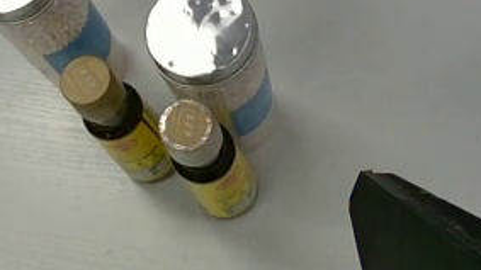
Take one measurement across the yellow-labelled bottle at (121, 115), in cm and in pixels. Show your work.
Real size ≈ 3.2 cm
Edge pixels: (98, 138), (140, 98)
Apparent size = √((140 - 98)² + (138 - 98)²) = 58 px
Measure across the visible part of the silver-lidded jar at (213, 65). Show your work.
Real size ≈ 5.6 cm
Edge pixels: (163, 77), (264, 55)
Apparent size = √((264 - 163)² + (77 - 55)²) = 103 px
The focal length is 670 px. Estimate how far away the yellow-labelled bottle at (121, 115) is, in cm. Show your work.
Distance from the camera = focal length · real size / apparent size = 670 · 3.2 / 58 = 37.0 cm
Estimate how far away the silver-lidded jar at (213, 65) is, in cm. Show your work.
Distance from the camera = focal length · real size / apparent size = 670 · 5.6 / 103 = 36.4 cm
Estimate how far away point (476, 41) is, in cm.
45.3
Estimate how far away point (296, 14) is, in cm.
49.1
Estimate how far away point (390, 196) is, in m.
0.127
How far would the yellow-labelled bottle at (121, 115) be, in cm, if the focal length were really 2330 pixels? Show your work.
Distance from the camera = focal length · real size / apparent size = 2330 · 3.2 / 58 = 128.6 cm
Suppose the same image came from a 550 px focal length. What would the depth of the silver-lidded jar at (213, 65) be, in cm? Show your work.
Distance from the camera = focal length · real size / apparent size = 550 · 5.6 / 103 = 29.9 cm
